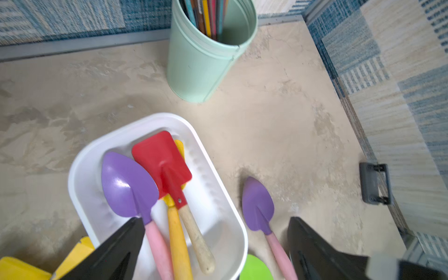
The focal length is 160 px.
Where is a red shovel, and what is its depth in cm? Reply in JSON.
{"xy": [156, 153], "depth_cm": 25.1}
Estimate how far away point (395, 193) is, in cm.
48.5
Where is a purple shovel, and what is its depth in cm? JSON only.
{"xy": [257, 199], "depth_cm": 30.9}
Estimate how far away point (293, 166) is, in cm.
37.4
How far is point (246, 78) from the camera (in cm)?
38.0
